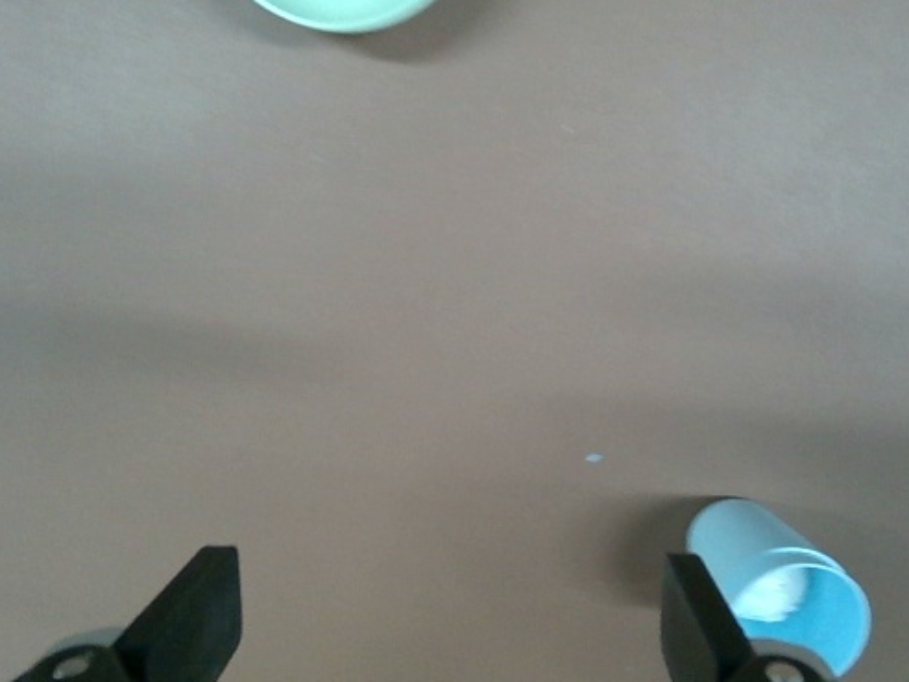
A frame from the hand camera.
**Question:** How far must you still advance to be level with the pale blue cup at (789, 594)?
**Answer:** Around 25.0 centimeters forward.

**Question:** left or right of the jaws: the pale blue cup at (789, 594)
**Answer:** Going by the photo, right.

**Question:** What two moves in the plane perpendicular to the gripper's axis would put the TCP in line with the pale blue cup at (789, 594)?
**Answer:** It's 18.4 centimeters right and 12.3 centimeters down in the gripper's frame.

